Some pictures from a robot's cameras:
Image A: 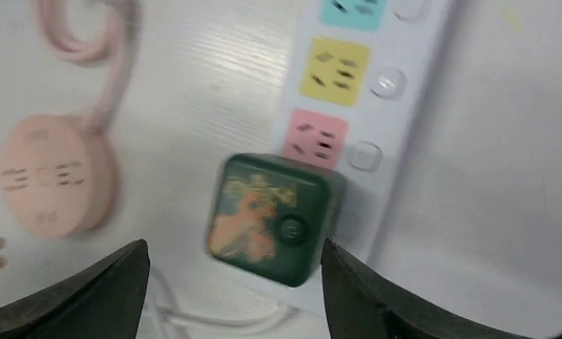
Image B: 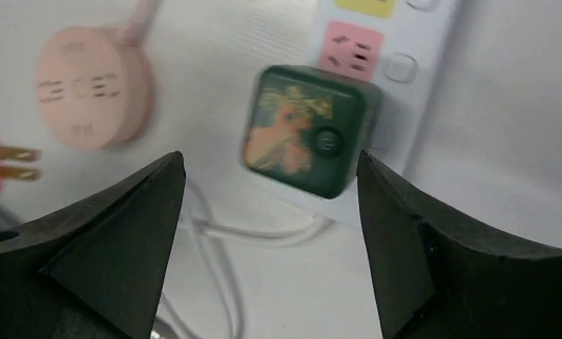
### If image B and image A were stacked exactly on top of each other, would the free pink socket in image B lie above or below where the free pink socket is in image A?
above

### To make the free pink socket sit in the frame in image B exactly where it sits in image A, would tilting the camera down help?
no

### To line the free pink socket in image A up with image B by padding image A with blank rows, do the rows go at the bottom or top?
bottom

